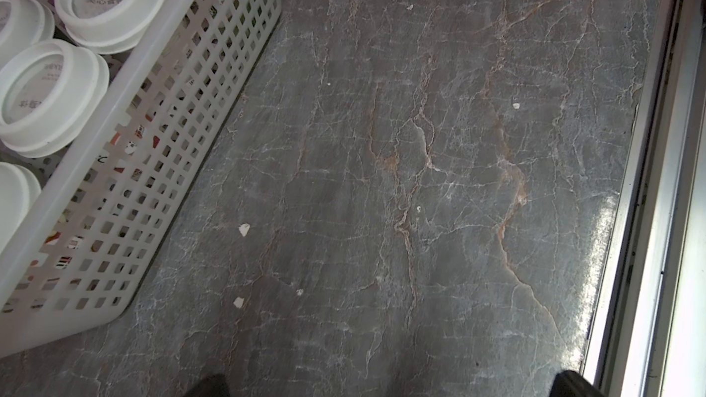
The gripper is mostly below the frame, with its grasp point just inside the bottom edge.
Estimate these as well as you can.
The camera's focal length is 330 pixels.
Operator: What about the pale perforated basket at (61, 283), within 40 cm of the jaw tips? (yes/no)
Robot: Yes
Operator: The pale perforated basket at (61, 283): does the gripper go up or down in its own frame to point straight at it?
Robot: Down
